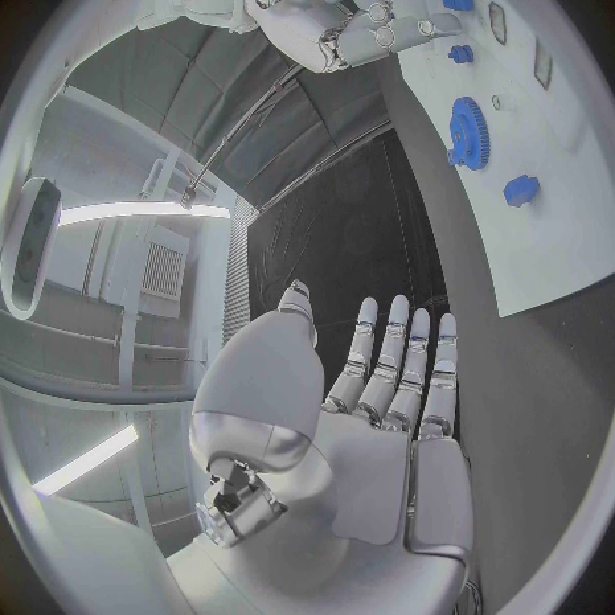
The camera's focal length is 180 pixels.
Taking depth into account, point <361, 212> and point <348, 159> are 12.2 inches apart.
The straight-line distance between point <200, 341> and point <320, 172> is 80.6 inches.
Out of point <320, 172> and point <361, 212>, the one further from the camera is point <320, 172>.
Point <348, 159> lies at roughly 34.3 inches from the camera.
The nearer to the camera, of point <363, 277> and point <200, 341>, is point <363, 277>.
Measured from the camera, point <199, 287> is 81.1 inches away.
